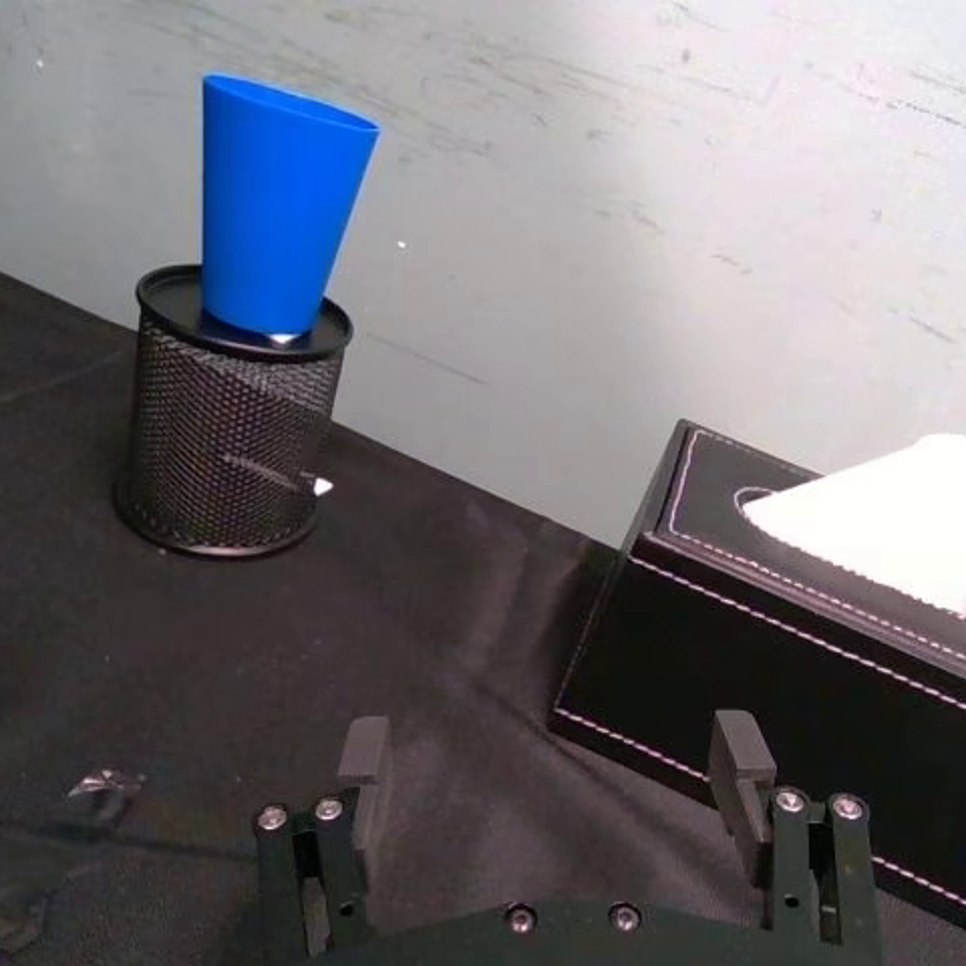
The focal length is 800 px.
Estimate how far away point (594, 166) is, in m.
0.612
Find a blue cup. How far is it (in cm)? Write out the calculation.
Position in the image: (286, 155)
Edge pixels: (204, 189), (343, 236)
Size in the image = sqrt((343 - 204)^2 + (236 - 189)^2) = 147 px
Real size: about 5.1 cm
Distance from the camera = focal length * real size / size in the image = 800 * 5.1 / 147 = 27.8 cm
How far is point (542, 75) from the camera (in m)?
0.601
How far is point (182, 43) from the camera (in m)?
0.691
